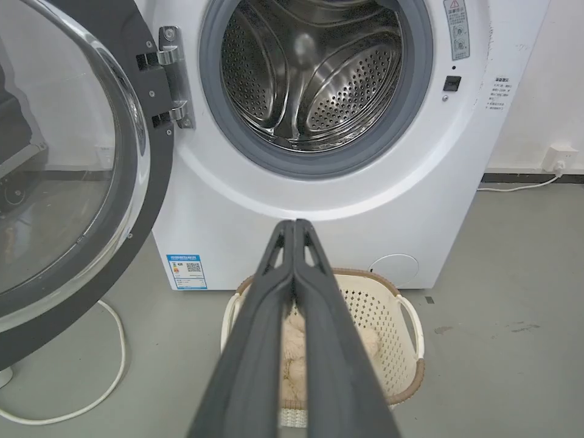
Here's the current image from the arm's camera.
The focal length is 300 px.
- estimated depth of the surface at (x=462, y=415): 51.0 centimetres
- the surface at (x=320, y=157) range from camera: 53.0 centimetres
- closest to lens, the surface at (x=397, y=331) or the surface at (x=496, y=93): the surface at (x=496, y=93)
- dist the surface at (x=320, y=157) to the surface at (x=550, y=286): 71.5 centimetres
